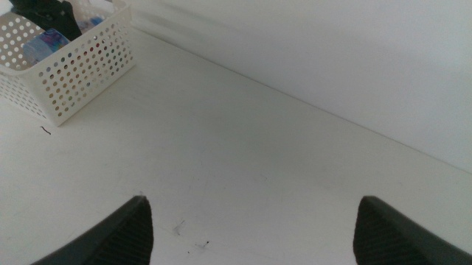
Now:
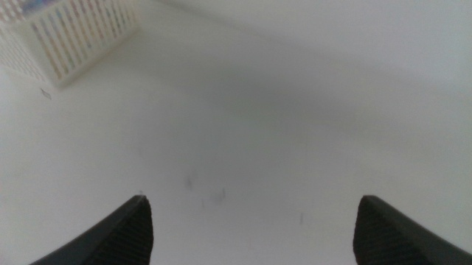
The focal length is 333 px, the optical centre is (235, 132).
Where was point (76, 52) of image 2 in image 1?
[75, 90]
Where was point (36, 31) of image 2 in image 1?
[42, 76]
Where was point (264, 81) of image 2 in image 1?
[247, 131]
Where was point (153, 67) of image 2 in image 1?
[147, 109]
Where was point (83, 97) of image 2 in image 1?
[81, 136]
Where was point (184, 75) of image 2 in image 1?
[176, 120]
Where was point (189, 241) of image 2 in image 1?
out of view
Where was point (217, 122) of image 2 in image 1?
[204, 170]
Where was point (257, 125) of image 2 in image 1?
[239, 175]
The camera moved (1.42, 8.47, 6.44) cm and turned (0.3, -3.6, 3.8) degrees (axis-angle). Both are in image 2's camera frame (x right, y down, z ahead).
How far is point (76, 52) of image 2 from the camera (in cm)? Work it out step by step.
Same point in image 1: (75, 90)
Lens distortion: small
Corrected for the turn = (75, 90) rotated by (-0.3, 3.6, -3.8) degrees = (98, 103)
Shift in y = 103 - 52 = 51 px
Pixels from centre = 103 - 132 = -29 px
Depth = (focal length × move down - pixels from centre × move ahead) / shift = (333 × 8.47 - (-29) × 6.44) / 51 = (2820.51 - (-186.76)) / 51 = 3007.27 / 51 = 59.0 cm
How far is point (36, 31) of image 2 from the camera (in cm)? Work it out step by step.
Same point in image 1: (42, 76)
Lens distortion: small
Corrected for the turn = (42, 76) rotated by (-0.3, 3.6, -3.8) degrees = (66, 91)
Shift in y = 91 - 31 = 60 px
Pixels from centre = 91 - 132 = -41 px
Depth = (focal length × move down - pixels from centre × move ahead) / shift = (333 × 8.47 - (-41) × 6.44) / 60 = (2820.51 - (-264.04)) / 60 = 3084.55 / 60 = 51.4 cm
